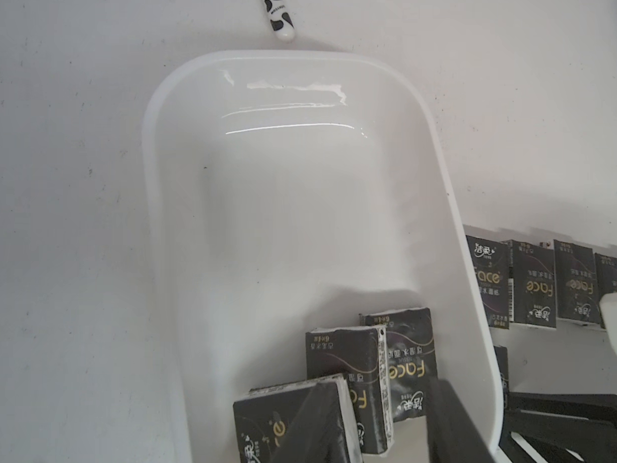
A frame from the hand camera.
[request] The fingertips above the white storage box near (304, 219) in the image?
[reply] no
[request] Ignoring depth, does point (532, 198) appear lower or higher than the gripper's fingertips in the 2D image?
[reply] higher
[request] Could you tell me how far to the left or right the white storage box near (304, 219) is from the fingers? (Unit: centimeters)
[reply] 3.5cm to the left
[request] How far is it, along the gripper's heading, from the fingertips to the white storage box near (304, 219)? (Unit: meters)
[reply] about 0.146m
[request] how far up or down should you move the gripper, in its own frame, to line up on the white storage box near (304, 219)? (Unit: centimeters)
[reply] 4.2cm down
